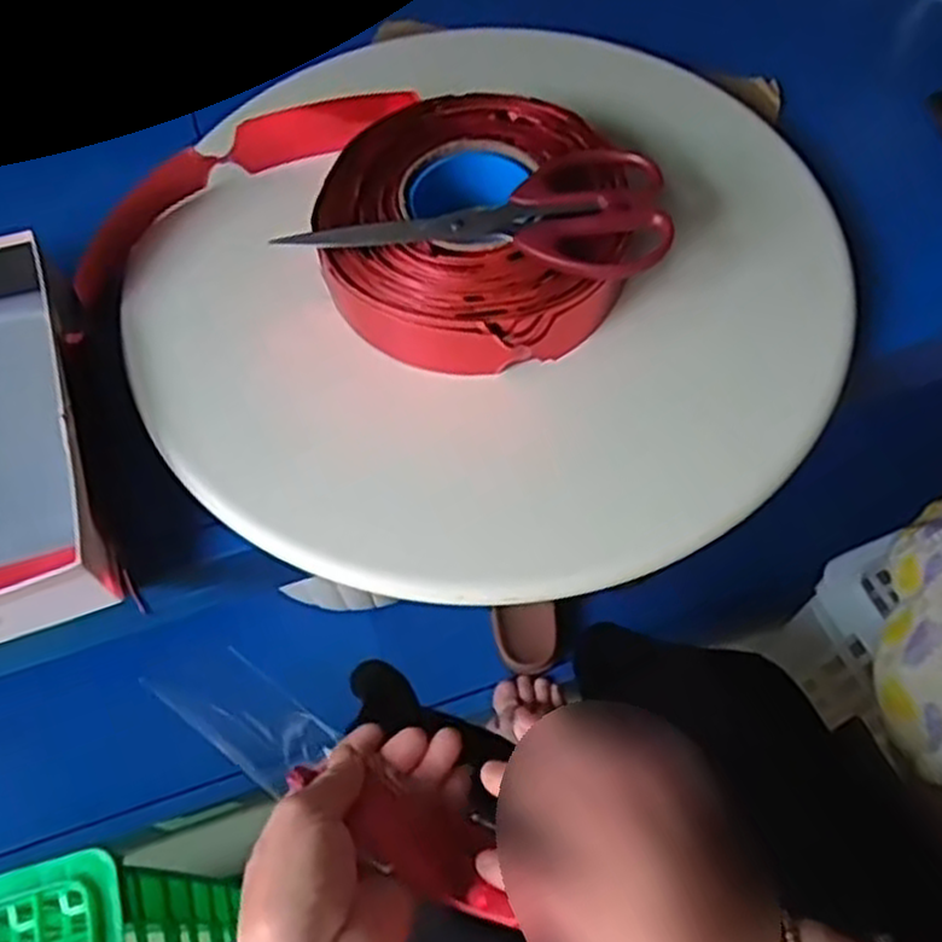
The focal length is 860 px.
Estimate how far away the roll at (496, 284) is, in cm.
48.2
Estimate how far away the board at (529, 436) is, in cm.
48.2
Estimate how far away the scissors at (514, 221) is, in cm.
45.3
